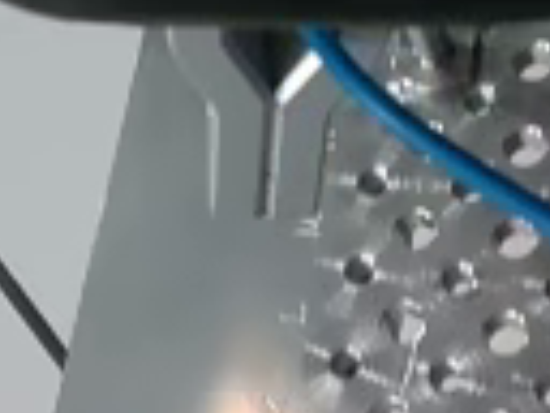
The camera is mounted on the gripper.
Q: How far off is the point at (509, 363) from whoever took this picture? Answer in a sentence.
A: The point at (509, 363) appears at a camera distance of 25.9 cm.
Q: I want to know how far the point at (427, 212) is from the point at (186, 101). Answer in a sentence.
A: In the real scene, the point at (427, 212) and the point at (186, 101) are separated by 6.4 cm, point to point.
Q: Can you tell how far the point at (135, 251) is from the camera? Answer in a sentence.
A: The z-distance from the camera to the point at (135, 251) is 29.0 cm.
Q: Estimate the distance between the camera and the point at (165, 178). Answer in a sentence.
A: The image puts the point at (165, 178) at a depth of 29.5 cm.
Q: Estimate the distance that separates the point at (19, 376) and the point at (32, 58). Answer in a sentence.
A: The point at (19, 376) and the point at (32, 58) are 25.7 cm apart.
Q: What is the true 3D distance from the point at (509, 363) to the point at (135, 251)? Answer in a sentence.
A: From the point at (509, 363) to the point at (135, 251) it is 8.4 cm.
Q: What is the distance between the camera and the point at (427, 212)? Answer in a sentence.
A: The depth of the point at (427, 212) is 27.5 cm.
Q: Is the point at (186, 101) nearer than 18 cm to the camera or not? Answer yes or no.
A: No
